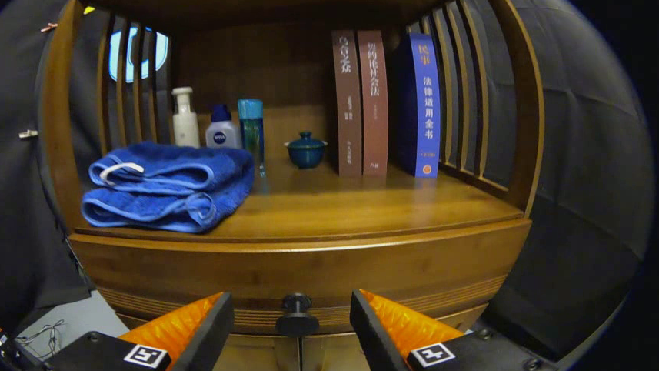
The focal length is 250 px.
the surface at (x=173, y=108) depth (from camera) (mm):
435
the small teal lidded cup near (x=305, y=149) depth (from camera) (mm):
411
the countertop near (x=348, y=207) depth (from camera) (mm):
267
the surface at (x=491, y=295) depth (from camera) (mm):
262
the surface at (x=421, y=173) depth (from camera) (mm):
385
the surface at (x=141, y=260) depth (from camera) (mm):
179
